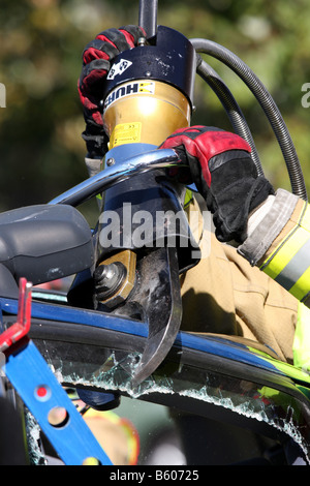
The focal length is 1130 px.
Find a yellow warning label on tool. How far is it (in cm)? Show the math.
Pixel: (126, 133)
Endpoints: (110, 140), (141, 128)
Span in pixels = √((141 - 110)² + (140 - 128)²) = 33 px
Physical span ≈ 5.1 cm
Distance from the camera = focal length × physical span / span in pixels = 1130 × 5.1 / 33 = 174.6 cm
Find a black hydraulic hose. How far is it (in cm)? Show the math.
Pixel: (229, 107)
Endpoints: (197, 54), (262, 174)
Span in pixels = √((262 - 197)² + (174 - 54)²) = 136 px
Physical span ≈ 25.4 cm
Distance from the camera = focal length × physical span / span in pixels = 1130 × 25.4 / 136 = 211.0 cm
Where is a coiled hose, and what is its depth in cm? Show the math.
Pixel: (265, 104)
Endpoints: (211, 40), (306, 200)
Span in pixels = √((306 - 211)² + (200 - 40)²) = 186 px
Physical span ≈ 33.5 cm
Distance from the camera = focal length × physical span / span in pixels = 1130 × 33.5 / 186 = 203.5 cm
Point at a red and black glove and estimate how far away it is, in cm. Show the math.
Pixel: (96, 80)
Endpoints: (89, 155), (113, 29)
Span in pixels = √((113 - 89)² + (155 - 29)²) = 128 px
Physical span ≈ 21.6 cm
Distance from the camera = focal length × physical span / span in pixels = 1130 × 21.6 / 128 = 190.7 cm
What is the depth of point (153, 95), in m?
1.771
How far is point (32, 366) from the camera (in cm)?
130.1
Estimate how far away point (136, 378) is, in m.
1.425
